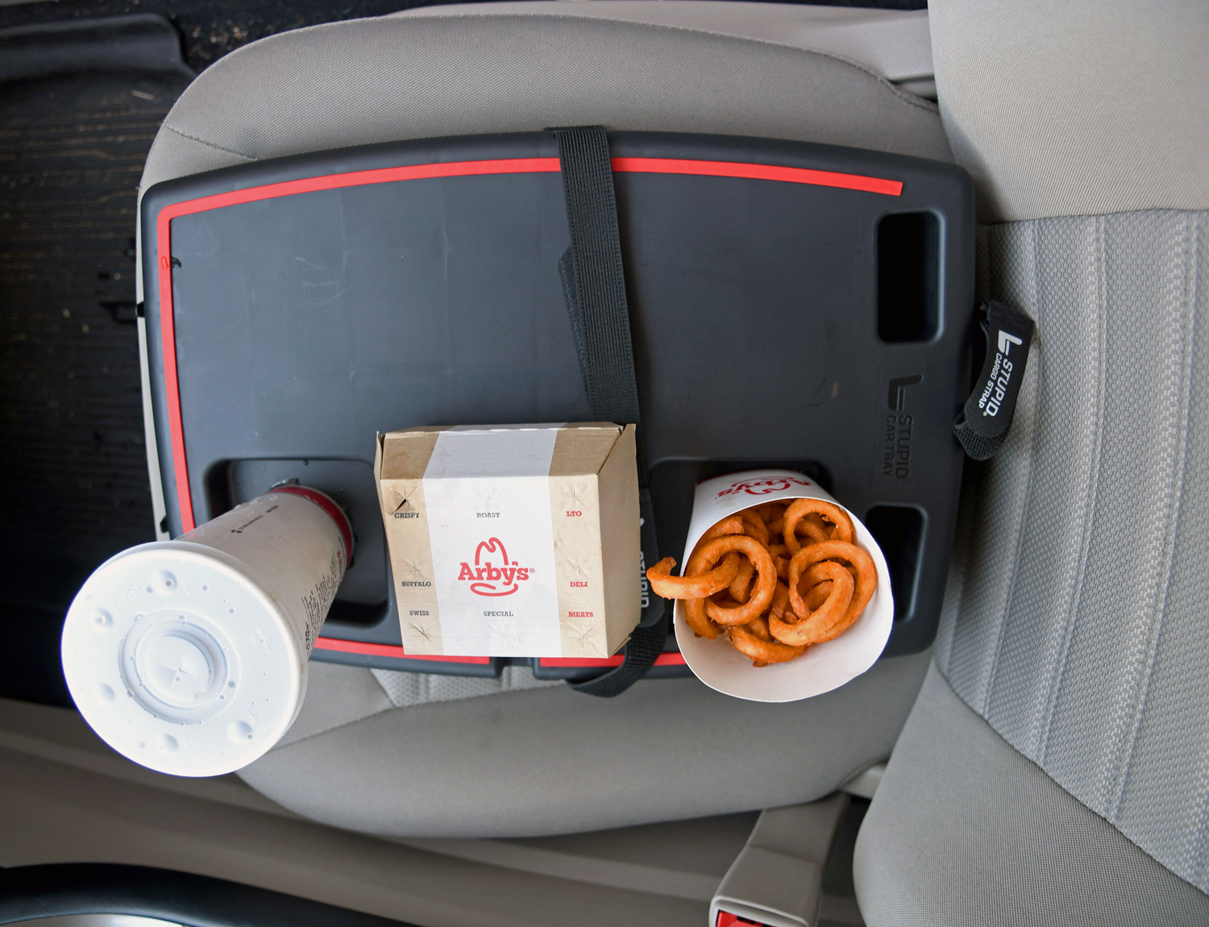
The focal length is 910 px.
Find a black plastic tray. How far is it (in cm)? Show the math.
Position in the image: (486, 333)
Opposite edges: (147, 326), (970, 338)
Apparent size = sqrt((970 - 147)^2 + (338 - 326)^2) = 823 px
Actual size ≈ 43.2 cm
Distance = focal length * actual size / apparent size = 910 * 43.2 / 823 = 47.8 cm
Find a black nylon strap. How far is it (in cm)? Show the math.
Position in the image: (606, 353)
Opposite edges: (582, 130), (640, 677)
Apparent size = sqrt((640 - 582)^2 + (677 - 130)^2) = 550 px
Actual size ≈ 27.9 cm
Distance = focal length * actual size / apparent size = 910 * 27.9 / 550 = 46.2 cm
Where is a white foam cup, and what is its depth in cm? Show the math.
Position in the image: (207, 632)
Opposite edges: (103, 738), (335, 504)
Apparent size = sqrt((335 - 103)^2 + (738 - 504)^2) = 330 px
Actual size ≈ 13.7 cm
Distance = focal length * actual size / apparent size = 910 * 13.7 / 330 = 37.8 cm
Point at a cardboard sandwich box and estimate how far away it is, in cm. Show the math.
Position in the image: (512, 538)
Opposite edges: (384, 509), (640, 564)
Apparent size = sqrt((640 - 384)^2 + (564 - 509)^2) = 262 px
Actual size ≈ 11.9 cm
Distance = focal length * actual size / apparent size = 910 * 11.9 / 262 = 41.3 cm
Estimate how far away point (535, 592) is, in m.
0.419
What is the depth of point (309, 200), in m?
0.480
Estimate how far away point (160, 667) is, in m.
0.376
